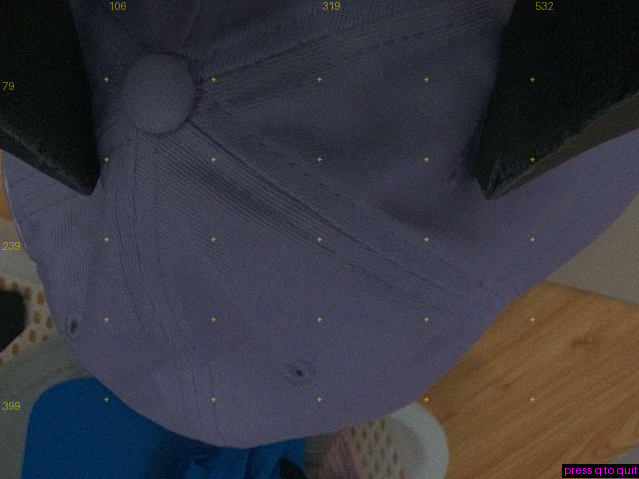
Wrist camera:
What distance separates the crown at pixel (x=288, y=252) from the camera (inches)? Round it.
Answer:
5 inches
